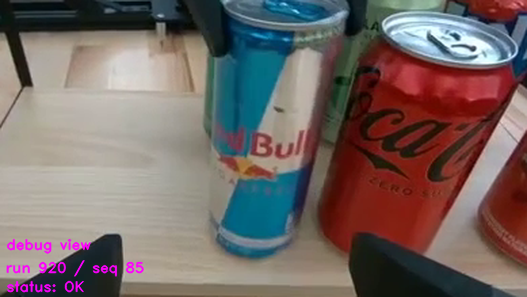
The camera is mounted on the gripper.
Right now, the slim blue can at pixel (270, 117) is 0.089 m from the gripper tips.
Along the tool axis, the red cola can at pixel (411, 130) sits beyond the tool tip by 0.085 m.
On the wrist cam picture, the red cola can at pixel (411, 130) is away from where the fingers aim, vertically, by 0.008 m up.
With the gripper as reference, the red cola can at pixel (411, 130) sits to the right.
